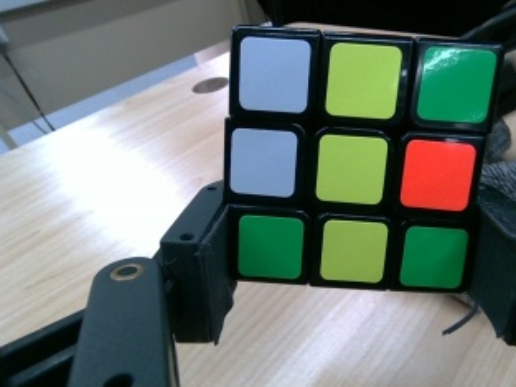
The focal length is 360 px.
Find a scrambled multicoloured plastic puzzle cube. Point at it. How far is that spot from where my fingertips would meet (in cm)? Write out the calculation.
Where the fingertips would meet: at (339, 203), depth ~ 11.2 cm
Scrambled multicoloured plastic puzzle cube: at (353, 157), depth ~ 8.3 cm
Forward = object depth - fingertip depth = 8.3 - 11.2 = -2.9 cm
Right of the fingertips ~ 0.1 cm
Down from the fingertips ~ -1.1 cm
Total distance = sqrt(forward**2 + right**2 + down**2) = sqrt((-2.9)**2 + 0.1**2 + (-1.1)**2) = 3.1 cm
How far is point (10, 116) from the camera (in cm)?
124.7
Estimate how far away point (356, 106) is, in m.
0.081
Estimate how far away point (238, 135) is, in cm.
8.4
